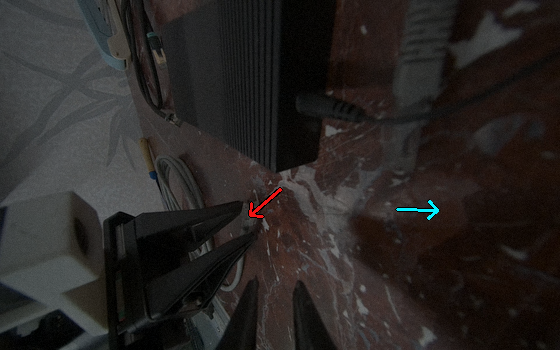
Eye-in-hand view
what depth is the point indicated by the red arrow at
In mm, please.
163 millimetres

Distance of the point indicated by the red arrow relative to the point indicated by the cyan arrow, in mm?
123 millimetres

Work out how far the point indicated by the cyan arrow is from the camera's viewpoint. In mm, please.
67 millimetres

